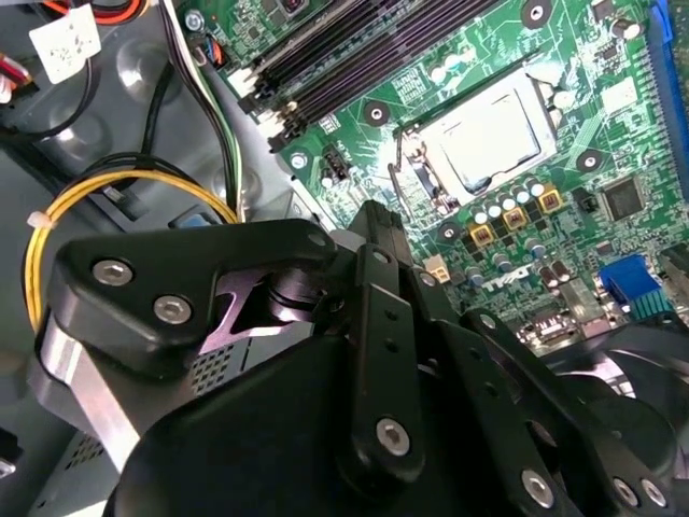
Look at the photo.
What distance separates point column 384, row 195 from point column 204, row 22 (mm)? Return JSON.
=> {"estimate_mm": 112}
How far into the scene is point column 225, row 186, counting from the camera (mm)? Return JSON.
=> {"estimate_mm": 206}
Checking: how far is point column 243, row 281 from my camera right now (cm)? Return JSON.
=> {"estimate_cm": 9.6}
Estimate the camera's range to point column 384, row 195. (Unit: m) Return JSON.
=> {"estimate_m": 0.219}
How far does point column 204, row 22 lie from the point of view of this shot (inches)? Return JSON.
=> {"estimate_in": 6.9}
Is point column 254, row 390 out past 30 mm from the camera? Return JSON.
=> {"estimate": true}
